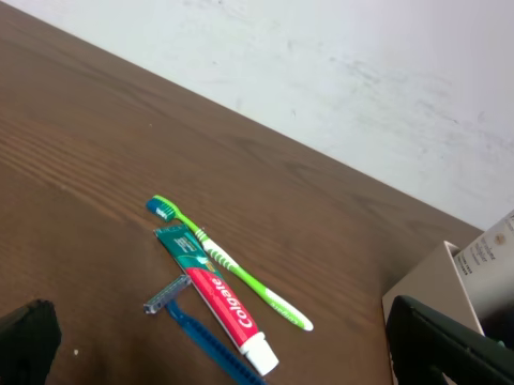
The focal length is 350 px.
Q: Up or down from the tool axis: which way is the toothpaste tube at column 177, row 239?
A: down
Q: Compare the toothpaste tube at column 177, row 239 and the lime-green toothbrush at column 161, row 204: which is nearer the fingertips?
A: toothpaste tube
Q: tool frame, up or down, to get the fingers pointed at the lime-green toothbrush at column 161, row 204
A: down
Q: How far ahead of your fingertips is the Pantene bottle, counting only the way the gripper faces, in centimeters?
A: 13.4
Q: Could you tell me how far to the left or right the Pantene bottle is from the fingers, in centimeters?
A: 21.4 right
